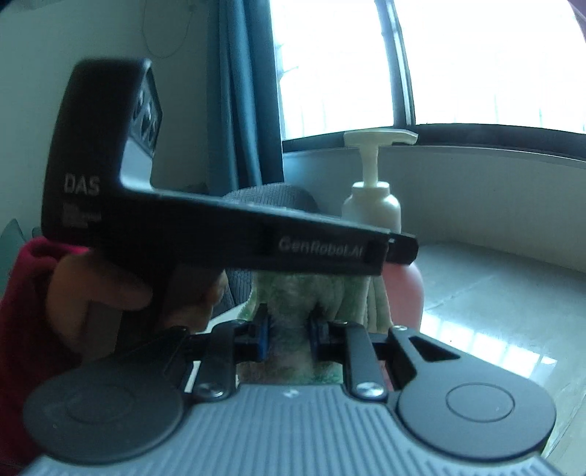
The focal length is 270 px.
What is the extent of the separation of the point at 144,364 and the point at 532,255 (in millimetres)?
851

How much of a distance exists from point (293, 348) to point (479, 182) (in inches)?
30.88

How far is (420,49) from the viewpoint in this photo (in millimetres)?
766

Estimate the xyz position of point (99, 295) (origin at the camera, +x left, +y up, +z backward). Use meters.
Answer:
(0.082, -0.017, -0.091)

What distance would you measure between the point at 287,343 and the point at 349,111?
125.7 centimetres

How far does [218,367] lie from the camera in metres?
0.07

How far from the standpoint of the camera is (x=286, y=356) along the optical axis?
111mm

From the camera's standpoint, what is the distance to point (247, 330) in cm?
10.2

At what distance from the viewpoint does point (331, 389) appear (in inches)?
2.40

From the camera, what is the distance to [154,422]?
0.149 ft

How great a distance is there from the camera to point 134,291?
95mm

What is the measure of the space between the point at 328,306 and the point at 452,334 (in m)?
0.31

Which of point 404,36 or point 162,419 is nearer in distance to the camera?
point 162,419

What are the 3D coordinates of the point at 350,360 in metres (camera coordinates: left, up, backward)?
(-0.015, -0.031, -0.074)

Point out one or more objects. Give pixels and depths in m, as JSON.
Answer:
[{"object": "green cloth", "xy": [304, 293], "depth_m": 0.117}]

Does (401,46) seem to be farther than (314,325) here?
Yes

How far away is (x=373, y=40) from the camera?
0.90m
